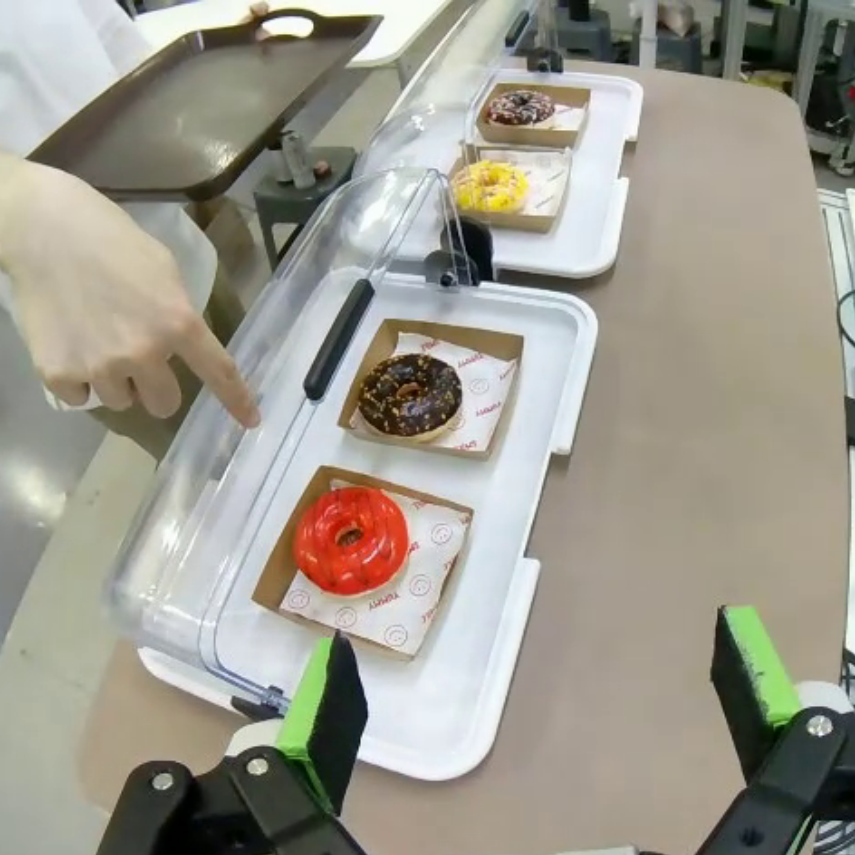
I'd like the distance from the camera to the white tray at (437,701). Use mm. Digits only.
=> 455
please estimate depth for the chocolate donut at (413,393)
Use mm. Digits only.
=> 578
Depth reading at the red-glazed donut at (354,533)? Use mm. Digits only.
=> 518
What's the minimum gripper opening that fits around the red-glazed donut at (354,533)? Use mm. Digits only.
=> 91
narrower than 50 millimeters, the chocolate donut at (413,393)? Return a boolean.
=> False
